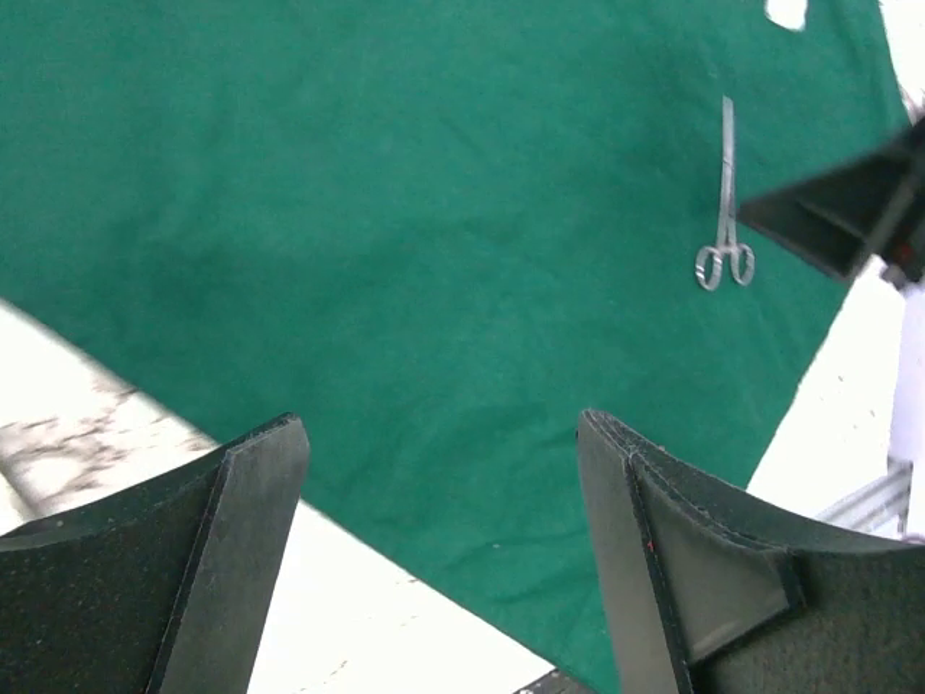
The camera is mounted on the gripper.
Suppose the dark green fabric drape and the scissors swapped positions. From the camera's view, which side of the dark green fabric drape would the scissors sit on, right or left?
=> left
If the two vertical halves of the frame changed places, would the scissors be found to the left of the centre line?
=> yes
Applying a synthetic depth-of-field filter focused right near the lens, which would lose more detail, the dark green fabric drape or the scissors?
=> the scissors
